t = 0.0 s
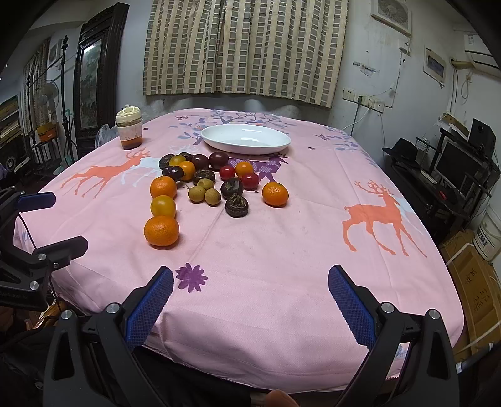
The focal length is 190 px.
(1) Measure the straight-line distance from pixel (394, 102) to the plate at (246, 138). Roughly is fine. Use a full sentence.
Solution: Taking depth into account, pixel (394, 102) and the plate at (246, 138) are 130 cm apart.
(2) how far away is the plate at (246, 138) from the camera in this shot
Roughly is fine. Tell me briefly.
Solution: The scene depth at the plate at (246, 138) is 57 cm.
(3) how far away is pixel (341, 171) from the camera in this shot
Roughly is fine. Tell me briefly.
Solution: The depth of pixel (341, 171) is 45 cm.
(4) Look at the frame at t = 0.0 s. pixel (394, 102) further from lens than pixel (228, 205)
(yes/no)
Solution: Yes
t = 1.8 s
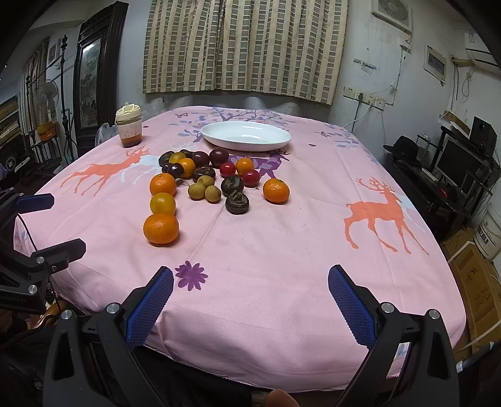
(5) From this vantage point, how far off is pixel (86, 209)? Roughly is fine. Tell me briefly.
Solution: The distance between the lens and pixel (86, 209) is 24 cm.
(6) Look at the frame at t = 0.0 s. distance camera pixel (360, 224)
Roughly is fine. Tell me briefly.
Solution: Pixel (360, 224) is at a depth of 28 cm.
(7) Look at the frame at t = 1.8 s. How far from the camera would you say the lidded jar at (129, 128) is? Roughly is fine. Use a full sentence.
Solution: The z-distance from the camera to the lidded jar at (129, 128) is 43 cm.
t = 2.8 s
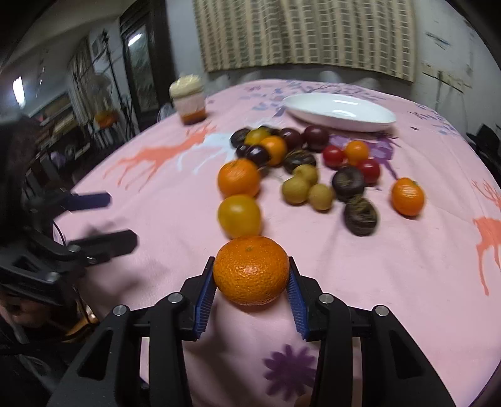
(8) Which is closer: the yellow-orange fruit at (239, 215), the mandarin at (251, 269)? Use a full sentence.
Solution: Between the yellow-orange fruit at (239, 215) and the mandarin at (251, 269), the lens is nearest to the mandarin.
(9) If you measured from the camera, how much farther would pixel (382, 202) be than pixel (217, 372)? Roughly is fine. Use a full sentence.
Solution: In this image, pixel (382, 202) is behind pixel (217, 372) by roughly 9 cm.
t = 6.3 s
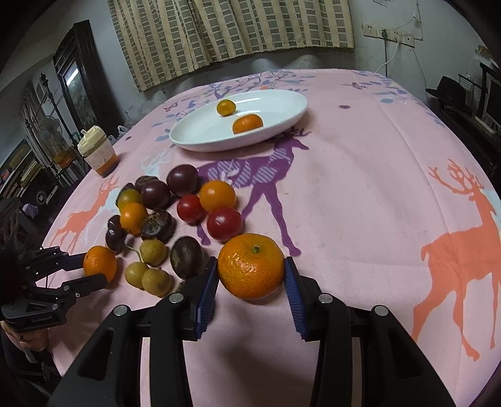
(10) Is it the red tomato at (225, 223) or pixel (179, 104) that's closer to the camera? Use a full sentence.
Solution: Between the red tomato at (225, 223) and pixel (179, 104), the one closer to the camera is the red tomato at (225, 223).
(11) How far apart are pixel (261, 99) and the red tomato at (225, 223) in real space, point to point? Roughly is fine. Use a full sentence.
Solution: Going straight from pixel (261, 99) to the red tomato at (225, 223) covers 34 cm.
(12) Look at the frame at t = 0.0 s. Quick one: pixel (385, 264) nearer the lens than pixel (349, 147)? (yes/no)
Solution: Yes
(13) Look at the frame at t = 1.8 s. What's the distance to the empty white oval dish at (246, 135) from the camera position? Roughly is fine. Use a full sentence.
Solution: Looking through the camera, the empty white oval dish at (246, 135) is about 56 cm away.
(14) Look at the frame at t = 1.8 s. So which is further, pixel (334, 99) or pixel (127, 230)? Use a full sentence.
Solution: Out of pixel (334, 99) and pixel (127, 230), the one further from the camera is pixel (334, 99).
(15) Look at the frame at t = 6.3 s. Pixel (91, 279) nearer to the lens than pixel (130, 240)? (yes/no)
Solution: Yes
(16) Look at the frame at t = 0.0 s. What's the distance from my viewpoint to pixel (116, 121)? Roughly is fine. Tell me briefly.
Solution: The scene depth at pixel (116, 121) is 41 cm.
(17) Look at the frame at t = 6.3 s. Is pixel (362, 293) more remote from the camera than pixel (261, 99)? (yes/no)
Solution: No
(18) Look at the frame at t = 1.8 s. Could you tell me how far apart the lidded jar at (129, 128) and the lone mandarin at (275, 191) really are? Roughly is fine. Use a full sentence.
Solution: As the crow flies, the lidded jar at (129, 128) to the lone mandarin at (275, 191) is 46 cm.
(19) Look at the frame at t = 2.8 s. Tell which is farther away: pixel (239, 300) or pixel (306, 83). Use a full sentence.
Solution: Checking pixel (239, 300) against pixel (306, 83), the farther from the camera turns out to be pixel (306, 83).
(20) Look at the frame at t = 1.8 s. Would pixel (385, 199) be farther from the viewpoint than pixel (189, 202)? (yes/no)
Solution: Yes
